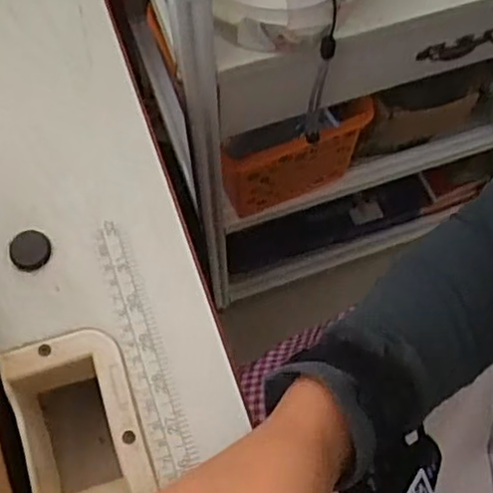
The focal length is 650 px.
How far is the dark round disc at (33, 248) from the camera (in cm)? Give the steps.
Opposite edges: (31, 229), (31, 273)
Real size ≈ 2.7 cm
Size in the image = 273 - 229 = 44 px
Distance from the camera = focal length · real size / size in the image = 650 · 2.7 / 44 = 39.9 cm
